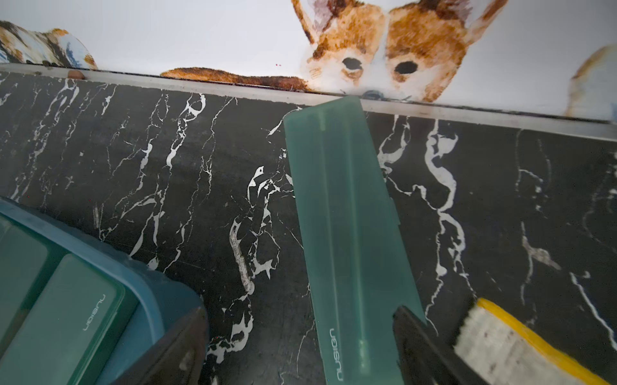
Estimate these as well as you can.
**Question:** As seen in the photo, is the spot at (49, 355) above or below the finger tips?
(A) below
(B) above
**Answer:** A

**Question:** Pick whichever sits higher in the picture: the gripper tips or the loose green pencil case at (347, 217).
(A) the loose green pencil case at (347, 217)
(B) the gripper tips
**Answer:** A

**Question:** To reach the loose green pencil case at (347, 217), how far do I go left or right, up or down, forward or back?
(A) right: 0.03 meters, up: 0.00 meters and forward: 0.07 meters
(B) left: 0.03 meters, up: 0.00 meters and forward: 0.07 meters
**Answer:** A

